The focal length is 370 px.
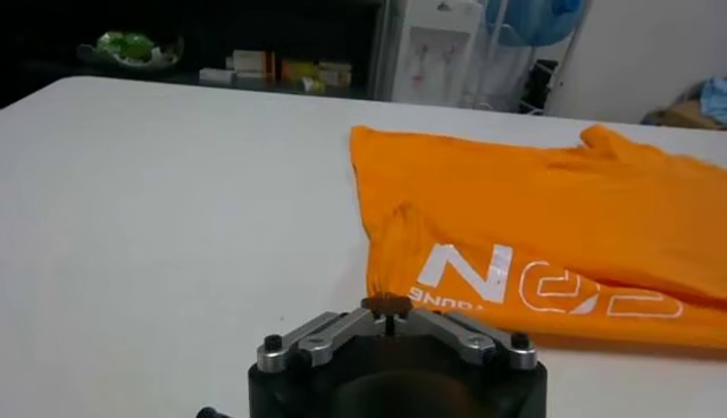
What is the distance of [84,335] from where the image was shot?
20.9 centimetres

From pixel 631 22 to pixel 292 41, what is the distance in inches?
65.23

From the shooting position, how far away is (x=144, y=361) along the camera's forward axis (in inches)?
7.92

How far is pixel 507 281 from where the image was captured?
278 millimetres

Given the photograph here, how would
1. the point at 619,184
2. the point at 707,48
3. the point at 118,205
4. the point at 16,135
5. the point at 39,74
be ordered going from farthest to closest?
the point at 707,48 → the point at 39,74 → the point at 619,184 → the point at 16,135 → the point at 118,205

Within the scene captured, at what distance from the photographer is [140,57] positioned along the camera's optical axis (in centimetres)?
143.6

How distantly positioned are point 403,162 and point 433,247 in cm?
14.0

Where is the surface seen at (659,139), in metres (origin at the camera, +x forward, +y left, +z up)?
(0.608, -0.482, 0.121)

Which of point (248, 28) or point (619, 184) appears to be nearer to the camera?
point (619, 184)

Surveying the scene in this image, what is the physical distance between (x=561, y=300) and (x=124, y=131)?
0.457 metres

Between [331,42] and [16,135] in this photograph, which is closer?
[16,135]

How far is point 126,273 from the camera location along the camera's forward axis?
248 millimetres

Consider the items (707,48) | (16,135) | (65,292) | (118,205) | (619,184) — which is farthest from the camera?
(707,48)

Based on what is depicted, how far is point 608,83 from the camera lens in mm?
1994

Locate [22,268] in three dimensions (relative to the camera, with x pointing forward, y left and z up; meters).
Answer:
(0.241, 0.225, -0.037)

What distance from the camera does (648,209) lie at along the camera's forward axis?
0.401 m

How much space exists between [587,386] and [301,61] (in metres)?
1.726

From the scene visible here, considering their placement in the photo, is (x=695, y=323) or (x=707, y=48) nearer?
(x=695, y=323)

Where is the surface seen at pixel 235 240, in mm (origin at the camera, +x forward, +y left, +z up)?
(287, 101, -21)

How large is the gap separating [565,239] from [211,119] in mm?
411

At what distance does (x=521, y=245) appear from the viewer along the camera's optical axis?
31.7 centimetres

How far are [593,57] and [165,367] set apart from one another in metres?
2.303

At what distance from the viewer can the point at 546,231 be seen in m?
0.341
